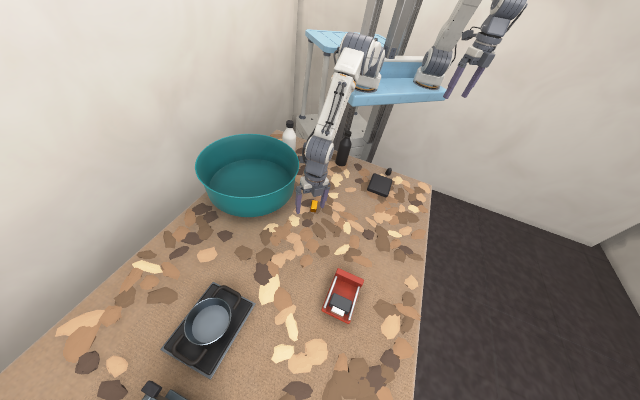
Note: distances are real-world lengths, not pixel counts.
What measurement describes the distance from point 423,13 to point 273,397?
2.055 metres

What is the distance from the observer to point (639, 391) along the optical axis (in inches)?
51.58

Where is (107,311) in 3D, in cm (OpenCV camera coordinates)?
(-55.9, 29.4, 59.5)

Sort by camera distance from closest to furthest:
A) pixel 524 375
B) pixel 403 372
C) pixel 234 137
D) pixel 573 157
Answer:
1. pixel 403 372
2. pixel 234 137
3. pixel 524 375
4. pixel 573 157

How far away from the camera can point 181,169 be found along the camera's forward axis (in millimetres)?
1243

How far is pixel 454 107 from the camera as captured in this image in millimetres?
1733

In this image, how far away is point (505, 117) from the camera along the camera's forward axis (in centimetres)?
165.1

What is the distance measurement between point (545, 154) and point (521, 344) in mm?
1353

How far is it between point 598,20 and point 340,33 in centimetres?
137.8

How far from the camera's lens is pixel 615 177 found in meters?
1.635

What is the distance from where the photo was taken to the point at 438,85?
3.612 ft

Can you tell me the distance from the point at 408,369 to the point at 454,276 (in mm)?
1288

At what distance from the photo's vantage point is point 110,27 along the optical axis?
74.5 centimetres

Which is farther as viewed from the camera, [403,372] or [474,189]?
[474,189]

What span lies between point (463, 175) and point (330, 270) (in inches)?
73.68

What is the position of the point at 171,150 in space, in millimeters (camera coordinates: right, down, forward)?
(-747, -249, 1138)

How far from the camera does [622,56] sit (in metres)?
1.262

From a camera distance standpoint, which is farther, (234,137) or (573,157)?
(573,157)

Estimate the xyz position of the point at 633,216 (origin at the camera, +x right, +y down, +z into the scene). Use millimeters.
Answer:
(2430, 128, 1753)

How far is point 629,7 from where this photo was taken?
1.150 m

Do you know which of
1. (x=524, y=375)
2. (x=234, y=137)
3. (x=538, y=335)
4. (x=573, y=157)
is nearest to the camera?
(x=234, y=137)

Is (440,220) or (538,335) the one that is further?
(440,220)

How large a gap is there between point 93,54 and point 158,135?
1.172 feet
